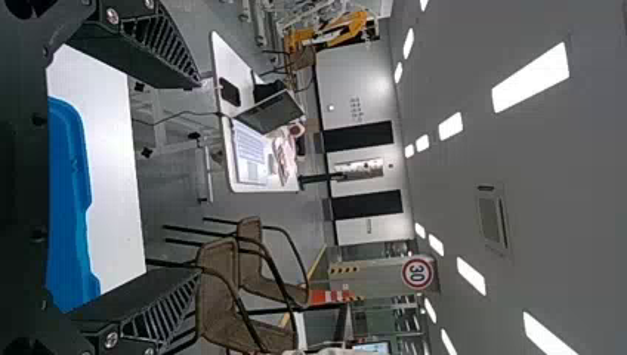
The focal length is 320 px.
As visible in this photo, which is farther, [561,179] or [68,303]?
[561,179]

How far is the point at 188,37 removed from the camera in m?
2.42

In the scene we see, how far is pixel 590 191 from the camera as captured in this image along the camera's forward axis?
2.28m

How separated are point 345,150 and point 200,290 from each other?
6.97m

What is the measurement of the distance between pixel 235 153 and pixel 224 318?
35.11 inches

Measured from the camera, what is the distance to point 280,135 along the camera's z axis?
1.89 meters

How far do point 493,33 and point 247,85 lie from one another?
10.318 feet

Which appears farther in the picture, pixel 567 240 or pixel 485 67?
pixel 485 67

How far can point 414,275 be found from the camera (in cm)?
468.9

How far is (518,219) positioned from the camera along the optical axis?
11.119 feet

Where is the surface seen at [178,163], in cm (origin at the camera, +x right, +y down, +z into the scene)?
(-91.6, -8.2, 209.0)

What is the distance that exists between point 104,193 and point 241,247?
133.4 cm

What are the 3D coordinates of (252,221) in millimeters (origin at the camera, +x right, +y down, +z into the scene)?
(-412, 280, 1995)

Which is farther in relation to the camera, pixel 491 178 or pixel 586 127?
pixel 491 178

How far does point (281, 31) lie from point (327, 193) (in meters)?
4.11

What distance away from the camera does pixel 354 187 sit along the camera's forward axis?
8.32m

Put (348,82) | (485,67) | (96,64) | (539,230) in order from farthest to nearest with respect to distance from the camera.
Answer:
(348,82), (485,67), (539,230), (96,64)

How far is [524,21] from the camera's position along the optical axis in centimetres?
283.6

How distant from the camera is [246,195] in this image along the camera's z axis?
10.838 ft

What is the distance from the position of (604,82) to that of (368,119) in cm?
600.8

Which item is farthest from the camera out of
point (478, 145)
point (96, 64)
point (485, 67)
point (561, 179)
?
point (478, 145)

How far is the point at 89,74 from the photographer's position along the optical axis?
492 millimetres

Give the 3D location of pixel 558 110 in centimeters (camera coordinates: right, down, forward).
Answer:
(189.7, -52.2, 251.9)
